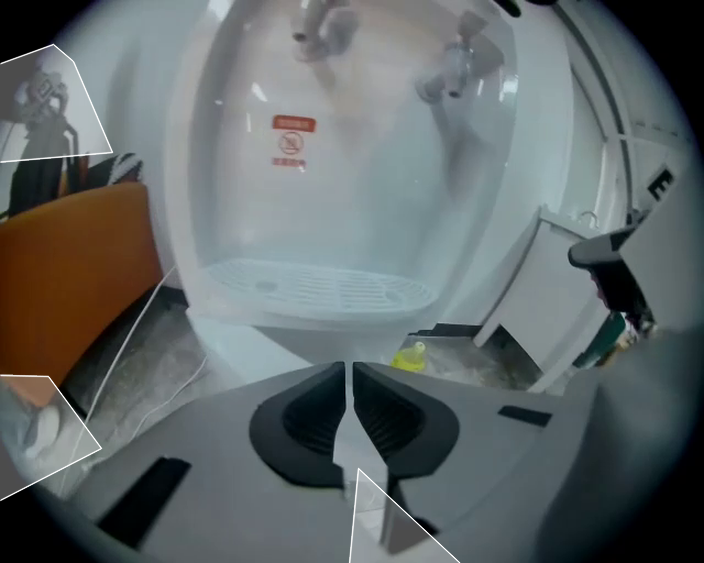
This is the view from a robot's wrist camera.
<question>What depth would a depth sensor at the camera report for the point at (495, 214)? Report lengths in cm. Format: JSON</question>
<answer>{"estimate_cm": 51.4}</answer>
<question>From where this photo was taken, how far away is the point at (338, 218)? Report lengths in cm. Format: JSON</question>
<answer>{"estimate_cm": 14.2}</answer>
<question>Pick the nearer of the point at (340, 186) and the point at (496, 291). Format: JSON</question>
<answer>{"estimate": "point at (340, 186)"}</answer>
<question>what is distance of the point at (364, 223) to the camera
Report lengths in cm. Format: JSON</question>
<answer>{"estimate_cm": 14.9}</answer>
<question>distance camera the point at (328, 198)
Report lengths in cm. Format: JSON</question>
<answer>{"estimate_cm": 13.1}</answer>
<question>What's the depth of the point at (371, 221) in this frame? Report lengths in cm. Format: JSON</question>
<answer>{"estimate_cm": 14.9}</answer>
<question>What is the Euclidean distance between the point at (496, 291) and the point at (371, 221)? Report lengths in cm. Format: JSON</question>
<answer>{"estimate_cm": 95.6}</answer>
